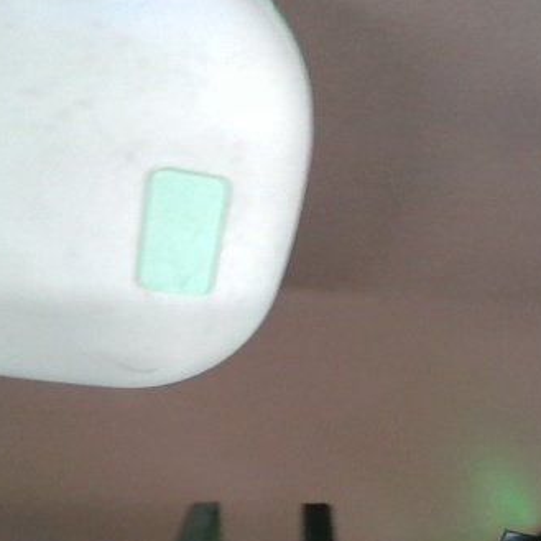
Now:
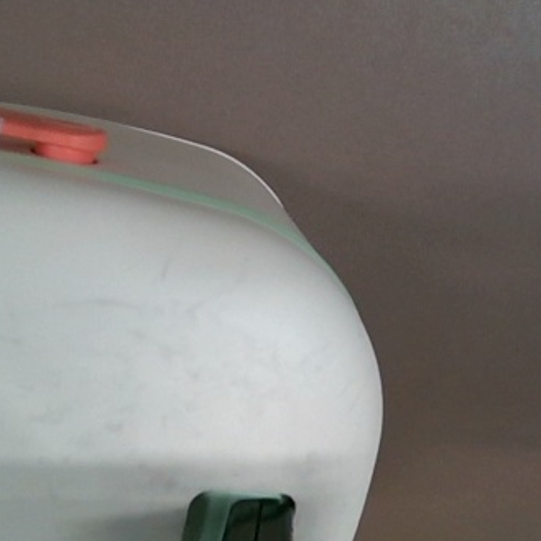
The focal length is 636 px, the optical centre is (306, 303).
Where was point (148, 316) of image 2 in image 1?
[105, 10]
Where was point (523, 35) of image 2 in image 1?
out of view
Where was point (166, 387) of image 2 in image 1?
[122, 70]
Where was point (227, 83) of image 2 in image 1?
out of view
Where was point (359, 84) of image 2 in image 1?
out of view
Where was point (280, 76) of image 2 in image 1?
out of view
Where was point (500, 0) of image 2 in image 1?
out of view
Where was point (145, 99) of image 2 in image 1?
out of view
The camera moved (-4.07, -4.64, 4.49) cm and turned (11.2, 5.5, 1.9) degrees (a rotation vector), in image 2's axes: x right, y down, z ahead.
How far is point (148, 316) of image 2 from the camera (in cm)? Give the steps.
Same point in image 1: (105, 10)
Lens distortion: small
With the camera's turn undone = (105, 10) rotated by (-11.2, -5.5, -1.9) degrees = (44, 150)
Parallax in y = 150 − 316 = -166 px
Pixels from centre = 150 − 303 = -153 px
Depth = (focal length × move down − pixels from centre × move ahead) / parallax = (636 × (-4.64) − (-153) × 4.49) / (-166) = (-2951.04 − (-686.97)) / (-166) = -2264.07 / (-166) = 13.6 cm
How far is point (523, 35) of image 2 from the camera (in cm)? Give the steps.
Same point in image 1: out of view, so can't triangulate
Estimated depth ≈ 30.2 cm
